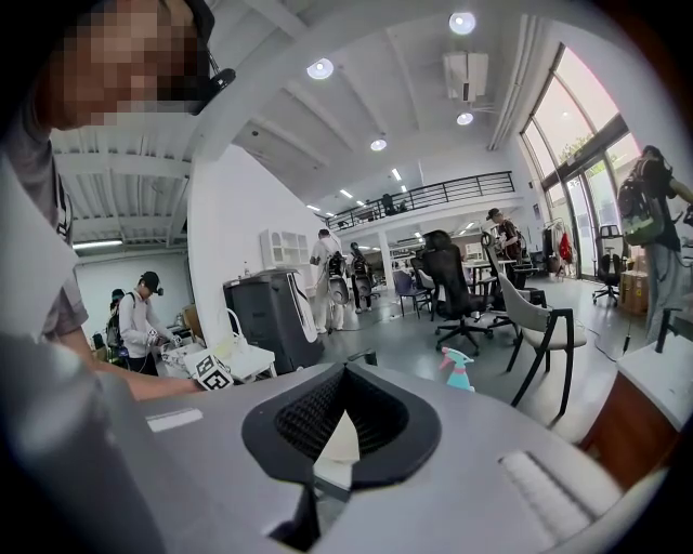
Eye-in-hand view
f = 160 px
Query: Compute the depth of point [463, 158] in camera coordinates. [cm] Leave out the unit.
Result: 441.3
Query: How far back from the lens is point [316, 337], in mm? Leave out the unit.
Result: 1810
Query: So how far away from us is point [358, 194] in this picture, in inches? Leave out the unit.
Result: 287.3
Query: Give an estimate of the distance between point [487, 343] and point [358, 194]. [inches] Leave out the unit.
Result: 304.7
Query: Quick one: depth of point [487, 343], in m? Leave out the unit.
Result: 1.322
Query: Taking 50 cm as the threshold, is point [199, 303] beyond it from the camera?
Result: Yep.
